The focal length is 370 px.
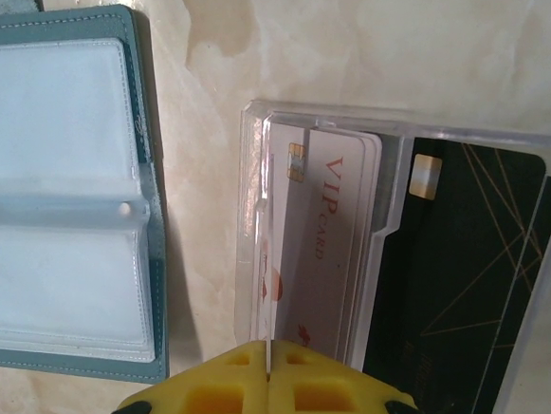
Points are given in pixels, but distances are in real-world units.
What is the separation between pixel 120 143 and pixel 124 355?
9.5cm

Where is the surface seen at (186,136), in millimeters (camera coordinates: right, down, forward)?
(-36, -28, 149)

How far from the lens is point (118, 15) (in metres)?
0.14

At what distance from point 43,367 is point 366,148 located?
185 mm

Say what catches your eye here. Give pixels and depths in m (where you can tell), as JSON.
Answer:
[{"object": "clear box", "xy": [253, 178]}, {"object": "cards", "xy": [330, 243], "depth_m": 0.105}]

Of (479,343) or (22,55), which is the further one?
(22,55)

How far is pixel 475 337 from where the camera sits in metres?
0.09

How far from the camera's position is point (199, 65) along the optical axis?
0.463 feet

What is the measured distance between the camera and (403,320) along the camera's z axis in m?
0.11

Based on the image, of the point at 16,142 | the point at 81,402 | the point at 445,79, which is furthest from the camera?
the point at 81,402

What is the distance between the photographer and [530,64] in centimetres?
12.3

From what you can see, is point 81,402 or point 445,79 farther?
point 81,402

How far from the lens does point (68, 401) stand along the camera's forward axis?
0.667 feet

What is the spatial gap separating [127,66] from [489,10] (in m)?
0.13

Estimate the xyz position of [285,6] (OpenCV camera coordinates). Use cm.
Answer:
(0.4, -6.9, 13.1)

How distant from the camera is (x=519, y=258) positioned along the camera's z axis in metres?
0.08

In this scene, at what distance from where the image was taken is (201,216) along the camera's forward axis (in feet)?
0.52

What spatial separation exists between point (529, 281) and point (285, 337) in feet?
0.25
